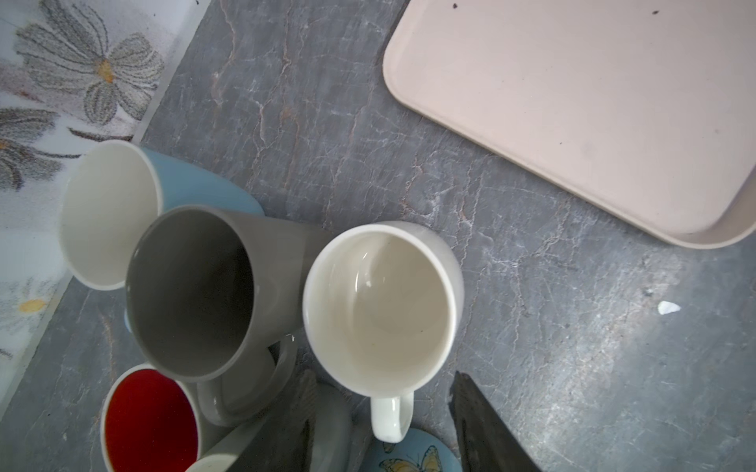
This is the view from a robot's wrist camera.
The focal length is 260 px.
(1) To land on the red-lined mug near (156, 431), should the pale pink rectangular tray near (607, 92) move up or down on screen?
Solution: Down
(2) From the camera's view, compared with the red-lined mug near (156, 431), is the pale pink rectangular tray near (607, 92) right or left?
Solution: Right
